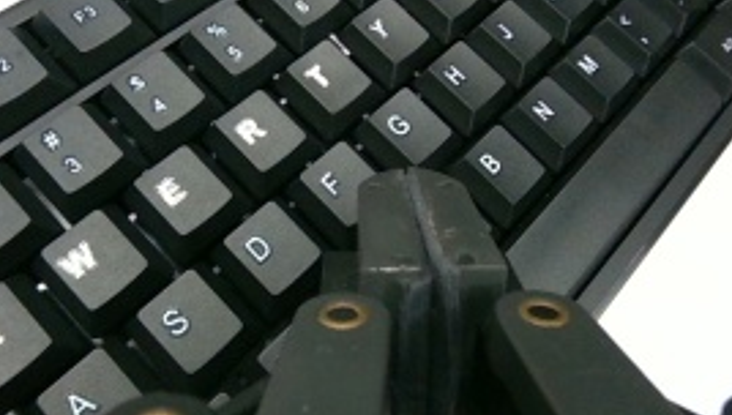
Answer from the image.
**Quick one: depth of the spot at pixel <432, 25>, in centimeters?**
13.4 cm.

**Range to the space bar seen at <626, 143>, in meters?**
About 0.133 m.

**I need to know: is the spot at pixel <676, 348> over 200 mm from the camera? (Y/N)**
N

